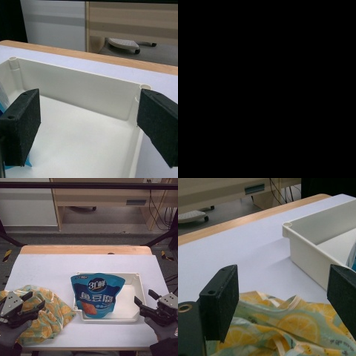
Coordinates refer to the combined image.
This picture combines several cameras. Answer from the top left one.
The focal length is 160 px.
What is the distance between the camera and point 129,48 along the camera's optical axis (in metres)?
1.94

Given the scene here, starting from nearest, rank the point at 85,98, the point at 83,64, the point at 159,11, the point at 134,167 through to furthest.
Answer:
1. the point at 134,167
2. the point at 85,98
3. the point at 83,64
4. the point at 159,11

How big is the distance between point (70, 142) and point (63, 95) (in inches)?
4.27

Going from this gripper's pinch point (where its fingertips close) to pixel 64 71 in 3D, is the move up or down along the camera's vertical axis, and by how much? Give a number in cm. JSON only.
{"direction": "up", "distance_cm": 4.0}

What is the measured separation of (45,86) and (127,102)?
0.18 m

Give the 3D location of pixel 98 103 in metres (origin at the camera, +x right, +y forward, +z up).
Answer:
(0.017, 0.313, -0.028)

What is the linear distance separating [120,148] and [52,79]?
18.4cm

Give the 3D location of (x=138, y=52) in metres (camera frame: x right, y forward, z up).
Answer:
(0.584, 1.979, 0.430)

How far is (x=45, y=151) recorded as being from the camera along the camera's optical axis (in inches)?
9.84

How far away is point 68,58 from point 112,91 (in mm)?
278

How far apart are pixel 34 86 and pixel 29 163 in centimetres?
18.2

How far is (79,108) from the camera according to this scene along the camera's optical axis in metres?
0.33

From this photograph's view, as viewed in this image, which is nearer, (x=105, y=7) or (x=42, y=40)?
(x=105, y=7)

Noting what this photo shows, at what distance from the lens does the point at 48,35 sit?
1.68 m

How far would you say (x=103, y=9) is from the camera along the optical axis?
1.40m

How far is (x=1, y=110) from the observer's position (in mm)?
167

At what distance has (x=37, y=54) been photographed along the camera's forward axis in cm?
55.0

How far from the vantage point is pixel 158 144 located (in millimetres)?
88

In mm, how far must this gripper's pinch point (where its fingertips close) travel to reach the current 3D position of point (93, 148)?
170

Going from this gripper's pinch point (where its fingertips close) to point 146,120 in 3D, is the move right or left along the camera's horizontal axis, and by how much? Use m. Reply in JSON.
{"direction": "right", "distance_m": 0.035}

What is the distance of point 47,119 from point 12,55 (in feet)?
1.16

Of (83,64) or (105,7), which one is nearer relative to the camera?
(83,64)

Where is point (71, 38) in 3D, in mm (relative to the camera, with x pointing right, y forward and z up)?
(-179, 1621, 507)

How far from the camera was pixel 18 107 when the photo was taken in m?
0.08

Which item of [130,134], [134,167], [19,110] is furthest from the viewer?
[130,134]

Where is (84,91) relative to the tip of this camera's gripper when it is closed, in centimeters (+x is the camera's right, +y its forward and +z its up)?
(-0.9, 20.1, 0.1)

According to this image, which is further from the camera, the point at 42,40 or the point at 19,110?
the point at 42,40
